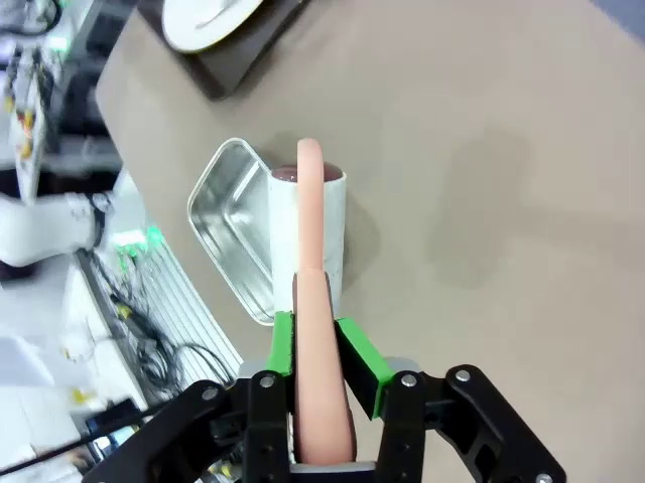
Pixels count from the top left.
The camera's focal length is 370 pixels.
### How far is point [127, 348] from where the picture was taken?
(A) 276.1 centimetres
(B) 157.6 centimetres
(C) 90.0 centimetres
C

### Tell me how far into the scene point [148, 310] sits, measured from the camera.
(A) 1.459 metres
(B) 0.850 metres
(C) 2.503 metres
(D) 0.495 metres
B

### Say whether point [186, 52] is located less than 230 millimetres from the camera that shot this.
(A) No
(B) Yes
A

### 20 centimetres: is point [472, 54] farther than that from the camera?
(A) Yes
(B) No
A

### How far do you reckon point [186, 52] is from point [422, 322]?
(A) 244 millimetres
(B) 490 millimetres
B

